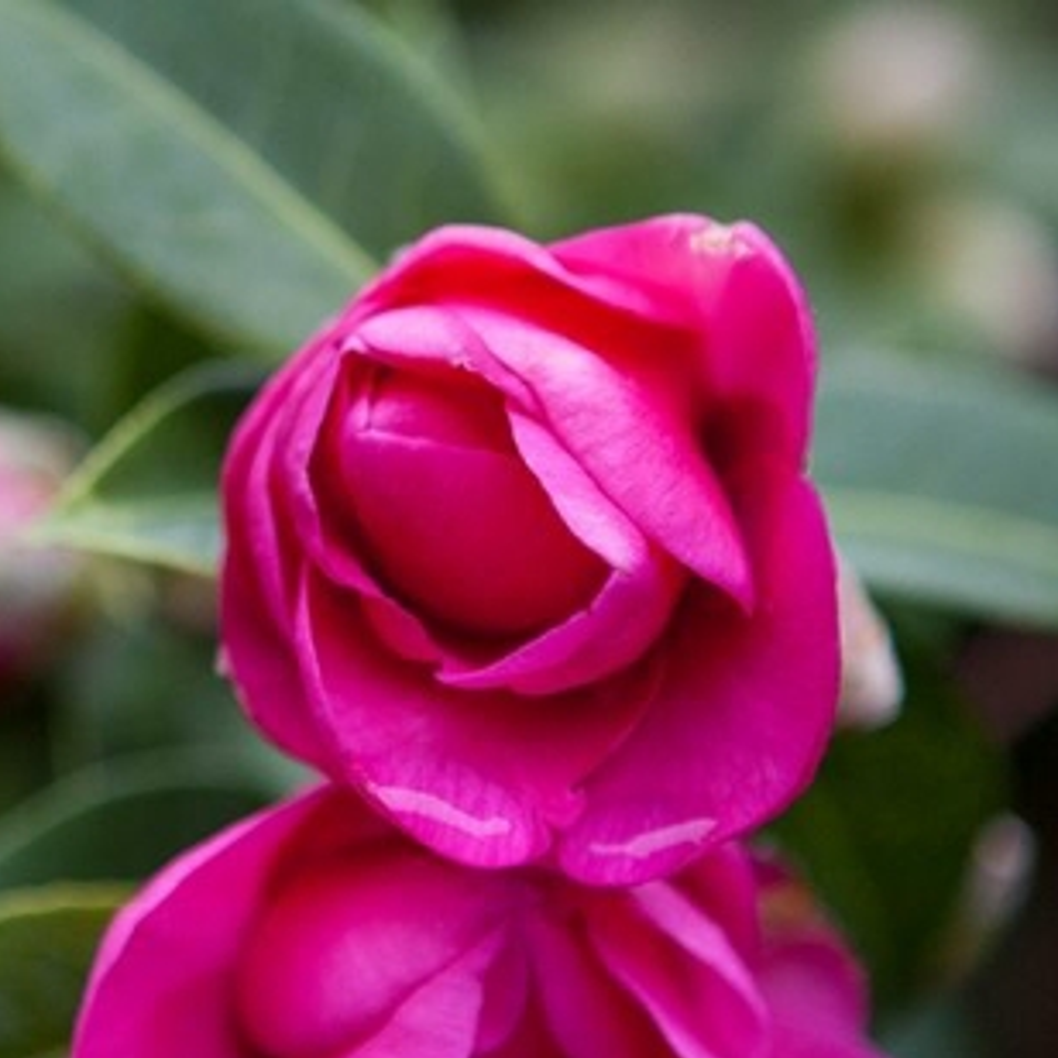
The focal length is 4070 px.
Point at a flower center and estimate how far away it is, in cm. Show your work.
Pixel: (455, 506)
Endpoints: (358, 386), (547, 626)
Span in pixels = sqrt((547 - 358)^2 + (626 - 386)^2) = 305 px
Actual span ≈ 2.2 cm
Depth = focal length * actual span / span in pixels = 4070 * 2.2 / 305 = 29.4 cm
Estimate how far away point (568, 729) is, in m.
0.299
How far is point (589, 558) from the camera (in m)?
0.295
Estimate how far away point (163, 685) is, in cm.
39.4
